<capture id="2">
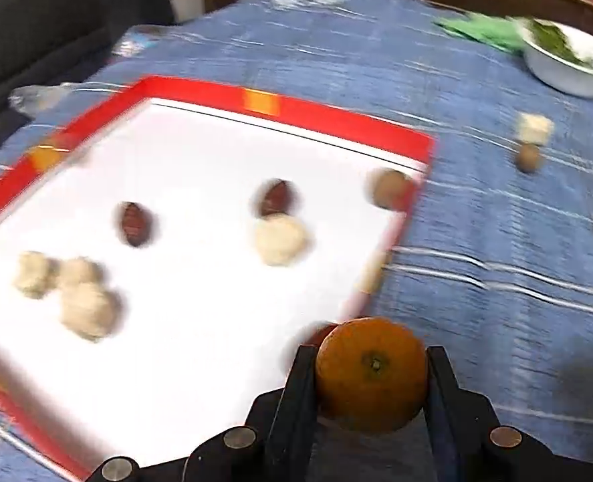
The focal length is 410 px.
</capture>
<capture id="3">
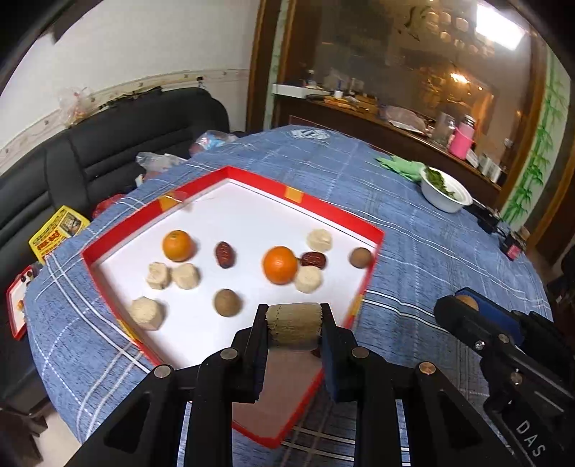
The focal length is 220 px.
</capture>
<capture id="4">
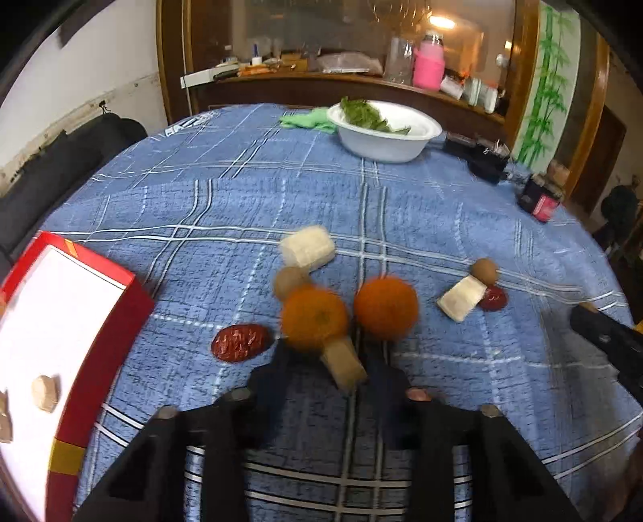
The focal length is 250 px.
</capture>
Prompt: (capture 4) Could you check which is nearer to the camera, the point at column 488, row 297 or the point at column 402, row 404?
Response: The point at column 402, row 404, by the look of it.

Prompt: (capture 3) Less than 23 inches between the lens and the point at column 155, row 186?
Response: yes

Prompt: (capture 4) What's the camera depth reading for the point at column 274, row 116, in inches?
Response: 15.8 inches from the camera.

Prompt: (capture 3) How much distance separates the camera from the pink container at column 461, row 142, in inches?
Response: About 22.4 inches from the camera.

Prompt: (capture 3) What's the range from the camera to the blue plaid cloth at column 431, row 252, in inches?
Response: 11.8 inches or so.

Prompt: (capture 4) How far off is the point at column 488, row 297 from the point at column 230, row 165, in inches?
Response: Looks like 11.7 inches.

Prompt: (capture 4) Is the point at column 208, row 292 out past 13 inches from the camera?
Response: no

